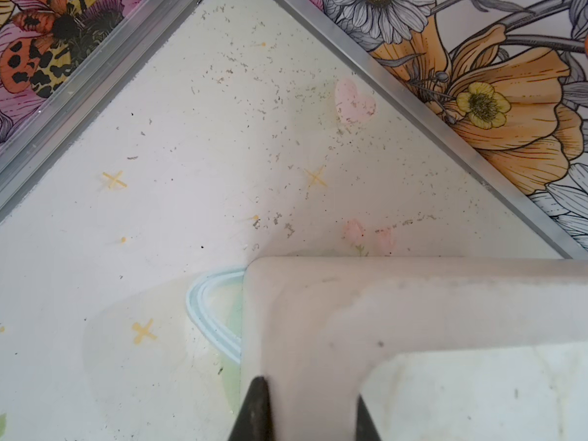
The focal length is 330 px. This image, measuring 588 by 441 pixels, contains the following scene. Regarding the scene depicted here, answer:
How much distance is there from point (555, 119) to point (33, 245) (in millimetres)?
500

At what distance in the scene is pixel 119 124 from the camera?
330 millimetres

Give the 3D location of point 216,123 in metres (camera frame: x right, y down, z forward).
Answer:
(-0.079, -0.093, 0.341)

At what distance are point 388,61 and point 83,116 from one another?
0.328 meters

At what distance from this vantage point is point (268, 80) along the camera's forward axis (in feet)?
1.165

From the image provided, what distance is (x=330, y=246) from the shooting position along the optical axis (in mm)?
344

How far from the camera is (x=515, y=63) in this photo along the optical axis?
0.290 metres

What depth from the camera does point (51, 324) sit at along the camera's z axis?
0.303 meters

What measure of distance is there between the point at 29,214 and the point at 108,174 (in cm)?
7.4

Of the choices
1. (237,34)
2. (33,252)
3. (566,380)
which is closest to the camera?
(566,380)

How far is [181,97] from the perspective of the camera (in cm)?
34.1

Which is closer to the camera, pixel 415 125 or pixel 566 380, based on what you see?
pixel 566 380

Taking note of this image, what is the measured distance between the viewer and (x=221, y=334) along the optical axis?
32.0 cm

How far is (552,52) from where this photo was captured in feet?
0.858

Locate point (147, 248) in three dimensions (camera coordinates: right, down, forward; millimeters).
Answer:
(-137, 24, 319)

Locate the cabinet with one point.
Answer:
(408, 294)

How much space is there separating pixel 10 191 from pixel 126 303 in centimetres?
14.2

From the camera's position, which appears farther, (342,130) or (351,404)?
(342,130)
